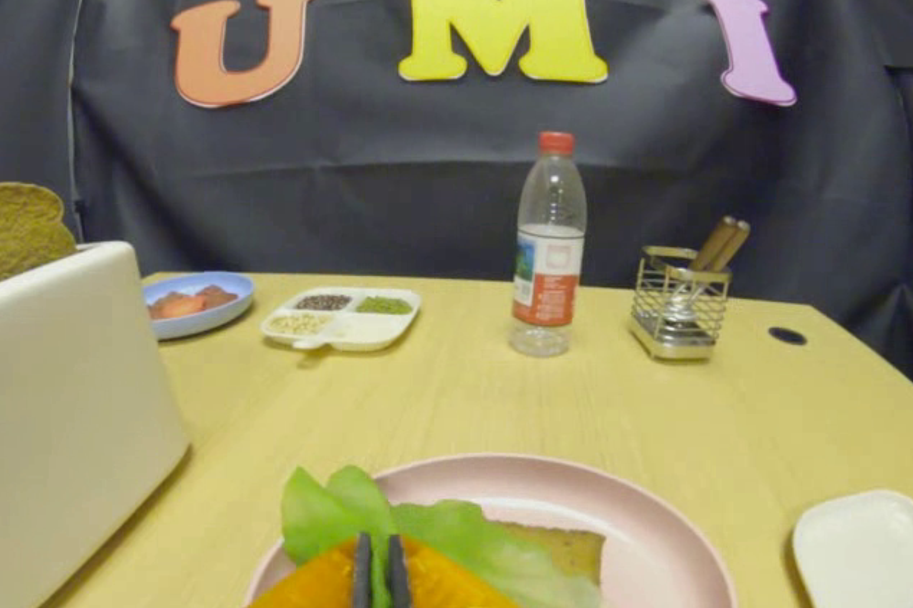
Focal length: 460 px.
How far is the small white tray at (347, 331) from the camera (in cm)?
52.5
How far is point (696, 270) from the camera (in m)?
0.37
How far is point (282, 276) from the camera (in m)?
0.73
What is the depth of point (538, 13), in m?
0.57
